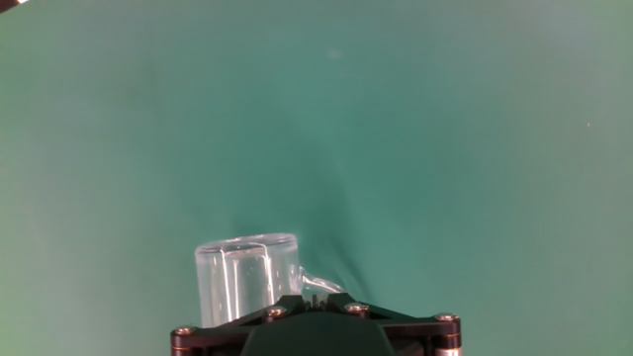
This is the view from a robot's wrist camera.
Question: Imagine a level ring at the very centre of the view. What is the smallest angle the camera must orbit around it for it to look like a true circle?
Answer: 1°

